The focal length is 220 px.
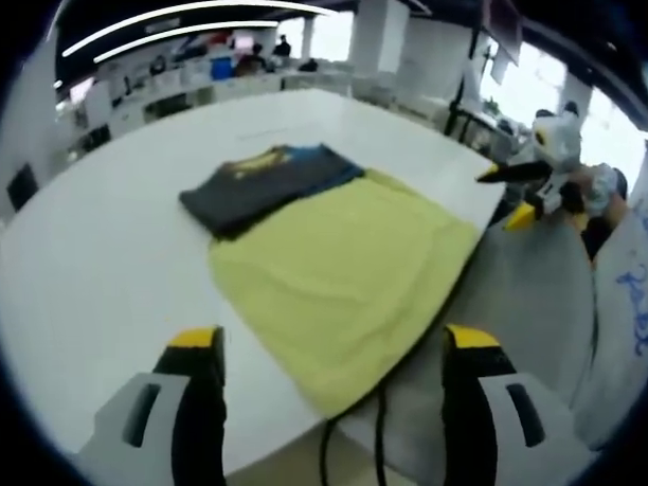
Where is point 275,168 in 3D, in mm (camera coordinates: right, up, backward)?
(-93, 142, -410)

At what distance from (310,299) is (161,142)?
68.2 cm

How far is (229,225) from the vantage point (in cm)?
27.7

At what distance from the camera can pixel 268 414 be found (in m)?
0.15

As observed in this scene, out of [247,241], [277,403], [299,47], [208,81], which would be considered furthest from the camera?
[299,47]

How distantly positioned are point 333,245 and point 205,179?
11.16 inches

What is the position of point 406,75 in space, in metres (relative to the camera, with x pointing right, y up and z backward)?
(1.825, 3.765, -3.792)

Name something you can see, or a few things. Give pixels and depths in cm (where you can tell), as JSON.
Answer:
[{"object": "white table", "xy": [101, 263]}, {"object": "yellow template cloth", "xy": [344, 273], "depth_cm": 26.2}, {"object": "folded dark grey garment", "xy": [262, 186], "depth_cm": 36.1}]

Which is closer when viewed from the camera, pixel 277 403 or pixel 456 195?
pixel 277 403

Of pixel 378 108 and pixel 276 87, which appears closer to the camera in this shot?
pixel 378 108

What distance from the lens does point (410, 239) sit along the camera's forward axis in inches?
12.25

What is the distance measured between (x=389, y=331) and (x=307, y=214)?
0.20 m

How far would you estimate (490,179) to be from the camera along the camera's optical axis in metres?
0.29

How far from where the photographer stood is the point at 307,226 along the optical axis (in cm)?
31.1

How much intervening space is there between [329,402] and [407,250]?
0.22 metres

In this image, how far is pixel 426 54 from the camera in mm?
3153

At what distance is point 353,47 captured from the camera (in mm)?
3270

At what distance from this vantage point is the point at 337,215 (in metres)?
0.33
